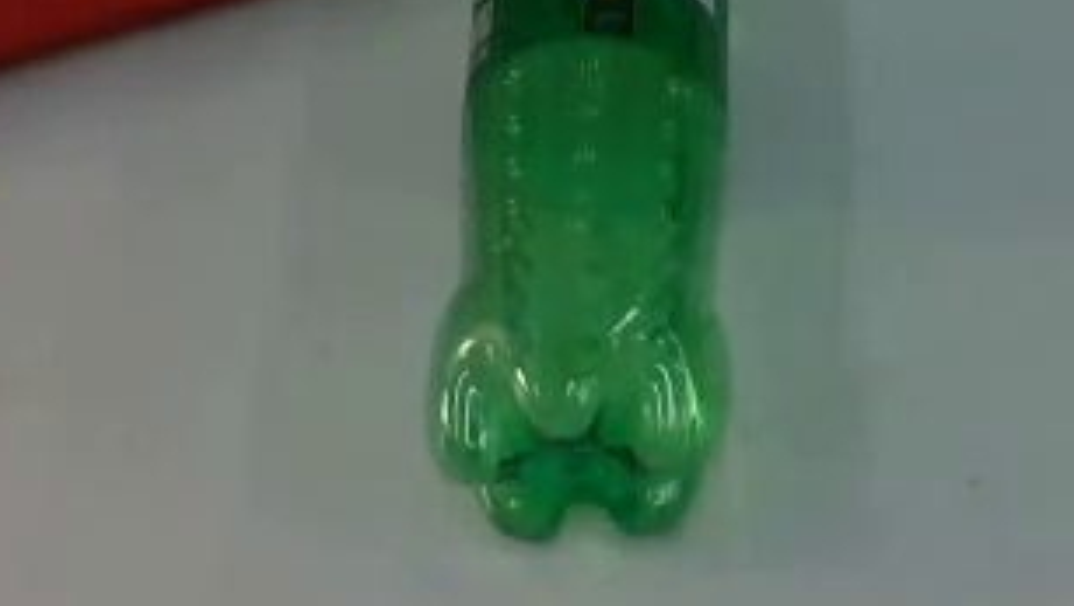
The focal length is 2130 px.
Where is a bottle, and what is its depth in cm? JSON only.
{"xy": [578, 348], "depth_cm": 42.6}
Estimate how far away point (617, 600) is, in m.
0.448
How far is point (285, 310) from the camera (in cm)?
49.8
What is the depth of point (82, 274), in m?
0.506
